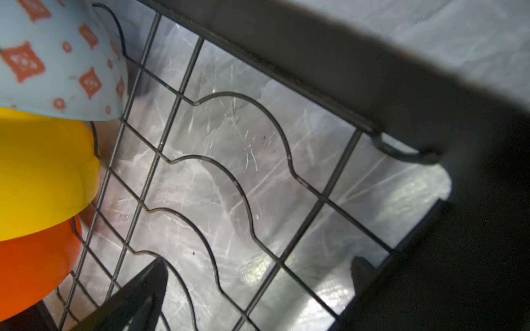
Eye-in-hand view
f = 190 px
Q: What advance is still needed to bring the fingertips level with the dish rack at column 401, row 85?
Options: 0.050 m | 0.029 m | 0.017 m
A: 0.029 m
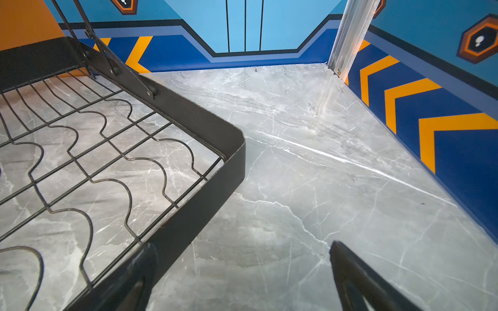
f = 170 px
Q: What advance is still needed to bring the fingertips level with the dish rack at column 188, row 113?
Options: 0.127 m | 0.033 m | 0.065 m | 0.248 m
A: 0.127 m
